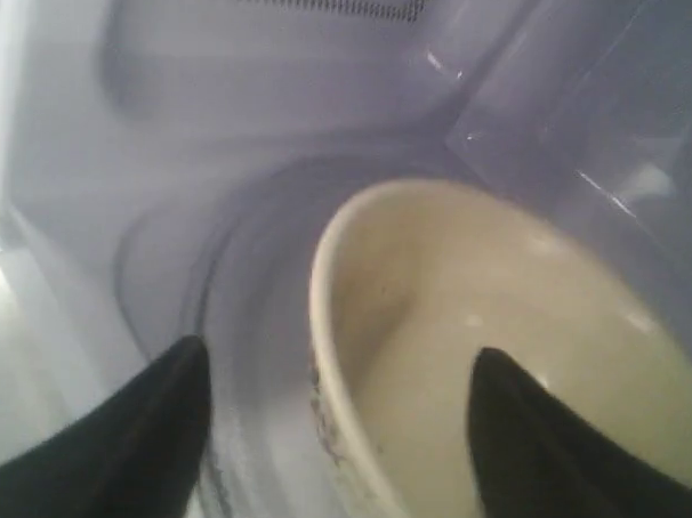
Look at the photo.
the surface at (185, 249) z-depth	0.280m.
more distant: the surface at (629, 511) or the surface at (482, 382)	The surface at (482, 382).
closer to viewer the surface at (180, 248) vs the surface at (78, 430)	The surface at (78, 430).
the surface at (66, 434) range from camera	0.081m.
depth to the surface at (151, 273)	0.261m.
